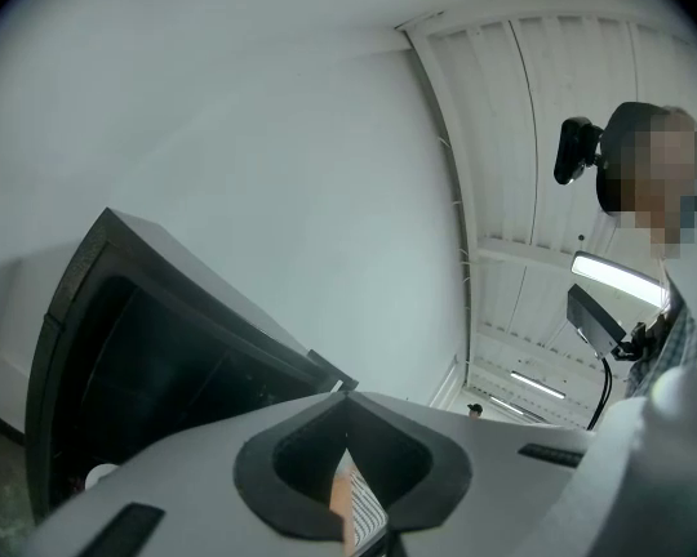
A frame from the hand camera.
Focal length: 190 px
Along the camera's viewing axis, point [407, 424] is 0.059m out.
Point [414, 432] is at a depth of 0.054m.
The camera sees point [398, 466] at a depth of 0.055m.
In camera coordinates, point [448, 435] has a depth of 0.049m.
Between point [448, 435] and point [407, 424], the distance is 0.016m.
